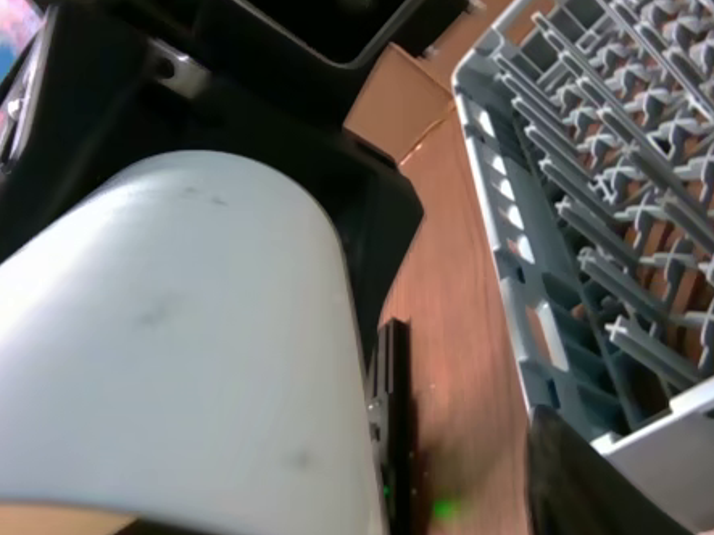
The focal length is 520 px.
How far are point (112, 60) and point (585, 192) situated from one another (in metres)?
0.378

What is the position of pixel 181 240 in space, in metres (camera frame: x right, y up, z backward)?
(-0.026, 0.004, -0.081)

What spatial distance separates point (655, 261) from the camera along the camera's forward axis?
0.333 m

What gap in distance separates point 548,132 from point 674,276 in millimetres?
199

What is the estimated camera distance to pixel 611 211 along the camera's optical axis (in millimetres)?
389

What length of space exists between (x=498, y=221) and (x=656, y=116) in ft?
0.525

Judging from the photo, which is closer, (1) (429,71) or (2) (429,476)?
(2) (429,476)

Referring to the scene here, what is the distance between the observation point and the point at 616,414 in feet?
0.996

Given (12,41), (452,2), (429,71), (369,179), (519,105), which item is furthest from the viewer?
(12,41)

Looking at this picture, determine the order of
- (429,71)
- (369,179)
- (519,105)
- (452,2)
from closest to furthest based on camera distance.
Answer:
(452,2) < (369,179) < (519,105) < (429,71)

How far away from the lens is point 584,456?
2.78 inches

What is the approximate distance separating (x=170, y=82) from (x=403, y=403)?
45.3 centimetres

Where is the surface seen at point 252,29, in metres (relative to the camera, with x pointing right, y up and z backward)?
(-0.027, 0.061, -0.136)

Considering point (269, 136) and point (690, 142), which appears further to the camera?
point (690, 142)

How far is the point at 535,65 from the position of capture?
56.5 centimetres

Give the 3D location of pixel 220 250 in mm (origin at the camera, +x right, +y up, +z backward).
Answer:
(-21, 3, -82)

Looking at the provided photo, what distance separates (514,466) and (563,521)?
0.340 m

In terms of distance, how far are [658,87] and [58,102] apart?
0.437 metres

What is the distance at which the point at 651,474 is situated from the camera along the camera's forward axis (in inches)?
8.98

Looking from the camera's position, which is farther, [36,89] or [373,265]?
[373,265]

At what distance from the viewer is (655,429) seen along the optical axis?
0.680ft

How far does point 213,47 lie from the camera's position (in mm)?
140

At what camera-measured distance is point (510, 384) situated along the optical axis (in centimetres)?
42.4
